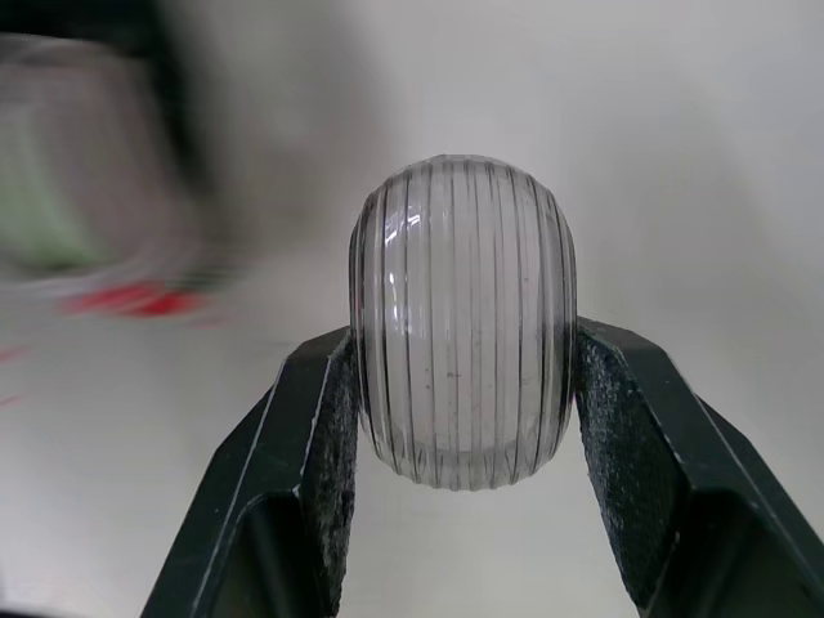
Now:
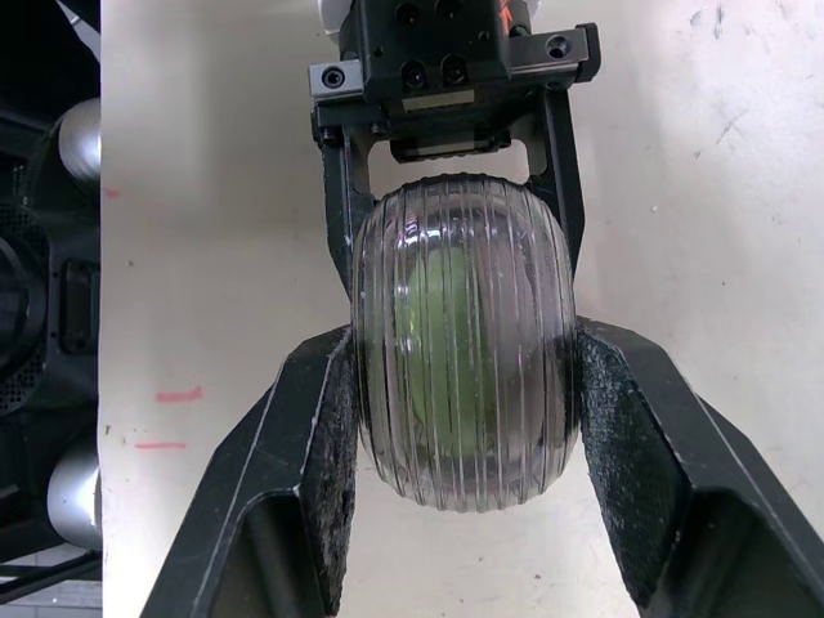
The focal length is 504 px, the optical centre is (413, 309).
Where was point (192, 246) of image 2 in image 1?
out of view
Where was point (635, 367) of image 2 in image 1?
on the gripper
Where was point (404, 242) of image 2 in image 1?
moved
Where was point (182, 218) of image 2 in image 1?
out of view
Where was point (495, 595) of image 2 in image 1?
hidden
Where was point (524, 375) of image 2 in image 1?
moved
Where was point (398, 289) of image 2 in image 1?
moved
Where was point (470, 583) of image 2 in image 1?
hidden
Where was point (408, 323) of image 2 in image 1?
moved
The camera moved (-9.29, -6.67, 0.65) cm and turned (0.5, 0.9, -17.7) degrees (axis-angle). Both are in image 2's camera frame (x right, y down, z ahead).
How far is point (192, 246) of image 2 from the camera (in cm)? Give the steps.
In image 1: out of view, so can't triangulate
Estimated depth ≈ 21.3 cm
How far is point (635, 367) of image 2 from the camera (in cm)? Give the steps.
In image 1: it moves with the camera, so can't triangulate
Estimated depth ≈ 7.2 cm
